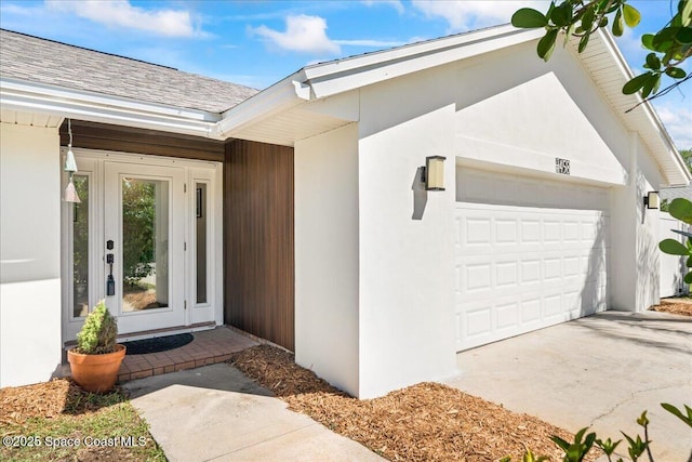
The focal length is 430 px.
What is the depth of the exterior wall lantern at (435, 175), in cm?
452.3
